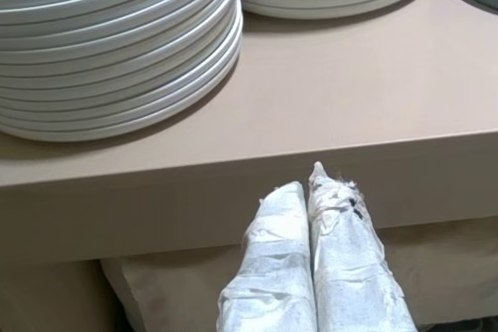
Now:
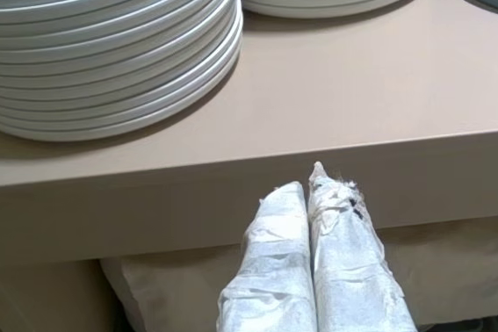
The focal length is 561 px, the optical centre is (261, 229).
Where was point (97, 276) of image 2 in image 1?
[98, 276]
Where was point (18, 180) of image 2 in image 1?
[18, 180]
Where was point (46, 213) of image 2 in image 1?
[47, 214]
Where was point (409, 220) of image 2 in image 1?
[410, 221]
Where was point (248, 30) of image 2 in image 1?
[248, 31]
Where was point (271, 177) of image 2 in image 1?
[271, 177]
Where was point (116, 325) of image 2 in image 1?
[116, 326]
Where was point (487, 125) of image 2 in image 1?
[486, 125]
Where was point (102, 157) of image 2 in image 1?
[102, 158]
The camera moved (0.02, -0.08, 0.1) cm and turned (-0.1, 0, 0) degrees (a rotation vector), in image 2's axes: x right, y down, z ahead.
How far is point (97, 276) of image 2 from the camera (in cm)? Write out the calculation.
Same point in image 1: (98, 276)
Lens distortion: small
Without the rotation = (98, 276) rotated by (0.1, 0, 0) degrees = (98, 275)
Disparity in x = 98 − 97 = 1 px, too small to triangulate
Depth by eye ≈ 79.1 cm
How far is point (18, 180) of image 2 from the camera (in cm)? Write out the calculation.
Same point in image 1: (18, 180)
Lens distortion: small
Without the rotation = (18, 180) rotated by (0.1, 0, 0) degrees = (18, 179)
Disparity in y = 179 − 180 = -1 px, too small to triangulate
Depth by eye ≈ 40.4 cm
